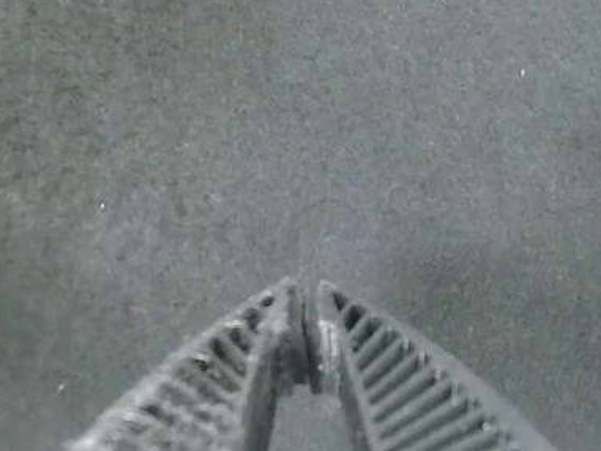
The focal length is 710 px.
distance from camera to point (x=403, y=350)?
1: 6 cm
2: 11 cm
2
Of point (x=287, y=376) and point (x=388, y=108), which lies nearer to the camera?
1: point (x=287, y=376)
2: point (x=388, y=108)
1
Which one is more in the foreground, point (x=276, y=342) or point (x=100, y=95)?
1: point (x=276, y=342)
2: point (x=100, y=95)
1
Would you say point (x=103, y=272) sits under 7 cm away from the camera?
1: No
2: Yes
1
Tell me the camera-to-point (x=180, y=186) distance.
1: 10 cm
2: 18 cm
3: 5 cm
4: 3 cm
2
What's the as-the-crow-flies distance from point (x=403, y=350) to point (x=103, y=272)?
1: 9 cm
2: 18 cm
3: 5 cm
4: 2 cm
1
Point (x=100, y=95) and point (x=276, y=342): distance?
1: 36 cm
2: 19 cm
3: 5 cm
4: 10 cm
4
